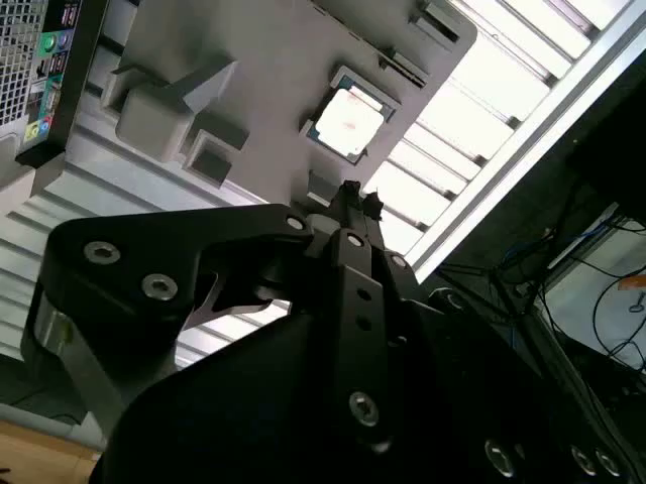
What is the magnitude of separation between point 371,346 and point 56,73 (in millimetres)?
326

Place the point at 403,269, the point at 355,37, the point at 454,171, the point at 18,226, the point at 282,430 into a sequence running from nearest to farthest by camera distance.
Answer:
1. the point at 282,430
2. the point at 403,269
3. the point at 355,37
4. the point at 454,171
5. the point at 18,226

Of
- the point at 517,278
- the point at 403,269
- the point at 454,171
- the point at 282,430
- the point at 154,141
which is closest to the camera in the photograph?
the point at 282,430

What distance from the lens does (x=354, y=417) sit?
6.1 centimetres

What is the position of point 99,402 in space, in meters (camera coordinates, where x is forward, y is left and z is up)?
(0.068, 0.038, -0.028)

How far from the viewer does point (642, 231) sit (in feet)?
3.855

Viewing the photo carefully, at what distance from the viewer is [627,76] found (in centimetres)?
109.0

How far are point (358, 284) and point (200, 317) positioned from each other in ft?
0.133

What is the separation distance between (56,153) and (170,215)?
299 millimetres

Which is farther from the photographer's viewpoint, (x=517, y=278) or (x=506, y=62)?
(x=517, y=278)

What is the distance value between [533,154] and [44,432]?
3.389 ft

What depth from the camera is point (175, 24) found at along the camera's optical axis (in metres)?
0.291

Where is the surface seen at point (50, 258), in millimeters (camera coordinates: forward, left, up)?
(71, 48, -3)

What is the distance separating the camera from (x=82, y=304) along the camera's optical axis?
0.069 meters

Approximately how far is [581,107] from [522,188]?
104.0 centimetres

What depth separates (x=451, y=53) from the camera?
0.297 meters

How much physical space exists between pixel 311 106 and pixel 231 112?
0.065 m

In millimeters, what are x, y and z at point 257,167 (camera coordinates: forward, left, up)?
(349, 55, 63)

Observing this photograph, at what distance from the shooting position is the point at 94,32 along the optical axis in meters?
0.284

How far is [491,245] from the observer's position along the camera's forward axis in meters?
1.377

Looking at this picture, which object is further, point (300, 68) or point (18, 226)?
point (18, 226)

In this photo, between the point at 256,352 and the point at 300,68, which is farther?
the point at 300,68

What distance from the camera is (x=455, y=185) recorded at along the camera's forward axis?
0.362 meters
